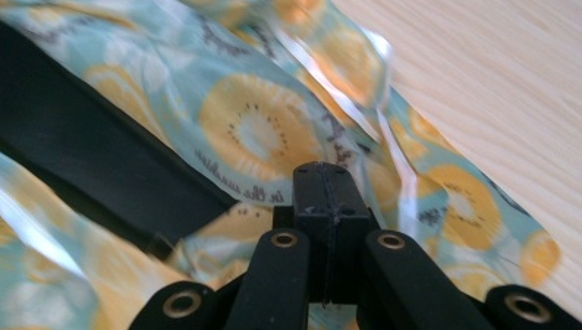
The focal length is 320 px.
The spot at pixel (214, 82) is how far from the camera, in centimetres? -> 17 centimetres
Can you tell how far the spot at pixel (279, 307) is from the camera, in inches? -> 2 inches
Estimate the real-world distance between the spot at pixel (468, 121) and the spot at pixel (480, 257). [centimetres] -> 10 centimetres
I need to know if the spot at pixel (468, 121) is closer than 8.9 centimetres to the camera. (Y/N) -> N
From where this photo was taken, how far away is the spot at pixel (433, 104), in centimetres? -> 22 centimetres
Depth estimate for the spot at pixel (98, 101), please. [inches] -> 7 inches
